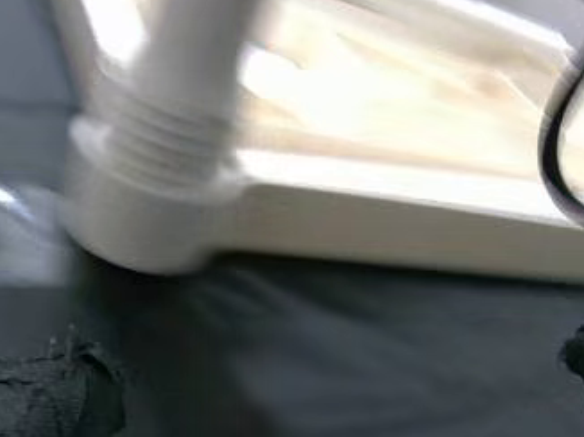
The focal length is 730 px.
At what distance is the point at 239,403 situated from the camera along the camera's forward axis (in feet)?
0.732

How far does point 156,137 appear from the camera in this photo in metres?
0.223

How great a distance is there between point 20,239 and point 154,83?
0.079 metres

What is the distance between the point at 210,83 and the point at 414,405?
0.130m

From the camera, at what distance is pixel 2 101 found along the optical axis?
1.090 feet

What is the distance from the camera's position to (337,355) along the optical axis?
25.9 cm

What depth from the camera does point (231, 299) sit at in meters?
0.261

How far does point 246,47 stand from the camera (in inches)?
8.71

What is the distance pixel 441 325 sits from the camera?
0.296 metres

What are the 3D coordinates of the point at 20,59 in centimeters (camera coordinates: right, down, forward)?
(-13.4, -7.8, 37.2)

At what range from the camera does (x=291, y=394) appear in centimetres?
23.5

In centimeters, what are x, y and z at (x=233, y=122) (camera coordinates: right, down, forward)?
(-1.8, -2.9, 23.1)

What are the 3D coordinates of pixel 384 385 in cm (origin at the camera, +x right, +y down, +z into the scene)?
(3.3, 6.0, 25.6)

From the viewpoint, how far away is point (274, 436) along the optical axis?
0.714ft
